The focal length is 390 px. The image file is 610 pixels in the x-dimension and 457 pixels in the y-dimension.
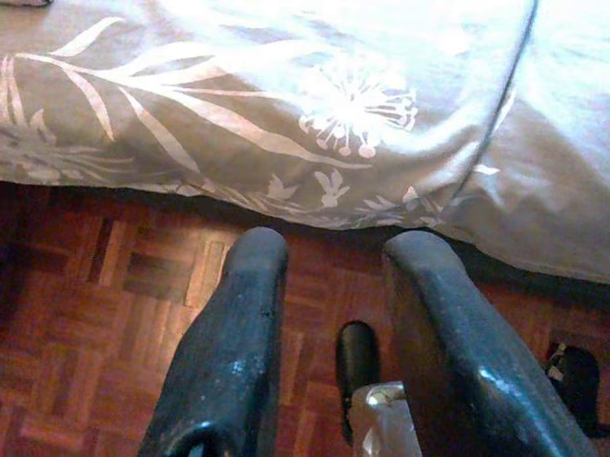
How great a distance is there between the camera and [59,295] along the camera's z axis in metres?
0.76

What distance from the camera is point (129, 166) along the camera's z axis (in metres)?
0.38

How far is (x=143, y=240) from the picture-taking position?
2.443 ft

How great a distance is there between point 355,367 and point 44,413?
1.962 feet

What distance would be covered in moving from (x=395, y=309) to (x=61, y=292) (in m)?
0.83

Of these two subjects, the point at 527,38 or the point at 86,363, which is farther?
the point at 86,363

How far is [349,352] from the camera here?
647mm

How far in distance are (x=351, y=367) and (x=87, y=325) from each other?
1.658 feet

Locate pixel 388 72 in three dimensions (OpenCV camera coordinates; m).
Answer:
(0.062, -0.112, 0.278)

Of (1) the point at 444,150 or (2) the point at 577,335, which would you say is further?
(2) the point at 577,335

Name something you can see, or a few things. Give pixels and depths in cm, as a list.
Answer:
- parquet floor (86,362): 73.3 cm

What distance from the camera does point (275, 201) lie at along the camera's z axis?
1.204ft

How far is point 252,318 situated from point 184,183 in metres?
0.34

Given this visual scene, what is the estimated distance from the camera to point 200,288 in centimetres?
72.1

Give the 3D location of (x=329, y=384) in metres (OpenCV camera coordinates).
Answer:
(0.047, 0.276, 0.677)

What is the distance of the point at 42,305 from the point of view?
29.85 inches

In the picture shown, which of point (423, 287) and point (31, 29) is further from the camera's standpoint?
point (31, 29)

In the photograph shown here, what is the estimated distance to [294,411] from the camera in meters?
0.68
